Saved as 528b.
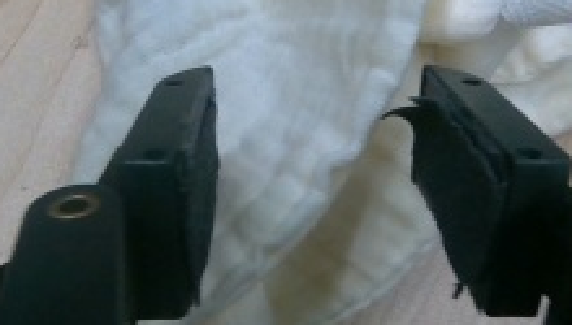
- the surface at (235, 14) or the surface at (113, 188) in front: surface at (113, 188)
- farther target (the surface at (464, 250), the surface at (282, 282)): surface at (282, 282)
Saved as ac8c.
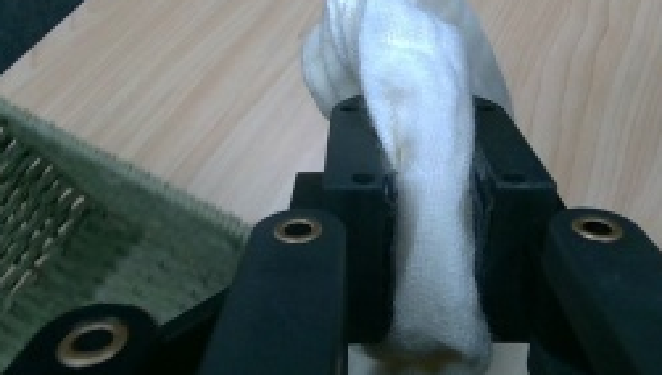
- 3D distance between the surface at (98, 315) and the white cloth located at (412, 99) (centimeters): 5.9
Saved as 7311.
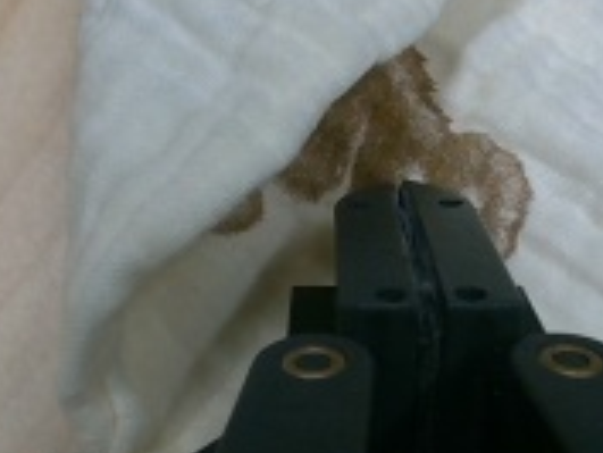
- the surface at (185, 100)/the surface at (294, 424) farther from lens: surface at (185, 100)
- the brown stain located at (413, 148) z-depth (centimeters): 10.8
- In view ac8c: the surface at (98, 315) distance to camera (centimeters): 6.7
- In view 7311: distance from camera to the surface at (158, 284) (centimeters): 10.0
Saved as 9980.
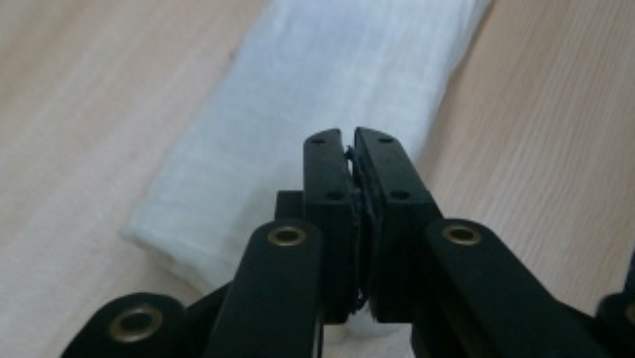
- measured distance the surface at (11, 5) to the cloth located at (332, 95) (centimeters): 12.6
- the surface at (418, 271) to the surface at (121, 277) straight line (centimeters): 9.4
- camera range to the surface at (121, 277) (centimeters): 13.3
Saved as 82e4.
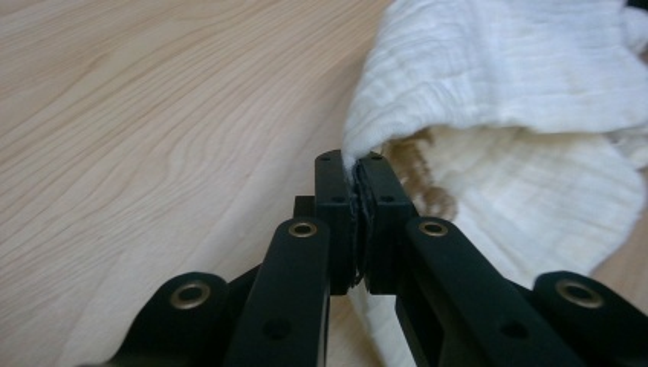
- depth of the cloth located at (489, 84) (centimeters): 13.1
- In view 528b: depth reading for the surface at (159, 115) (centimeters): 8.5
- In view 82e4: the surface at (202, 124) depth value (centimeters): 16.4
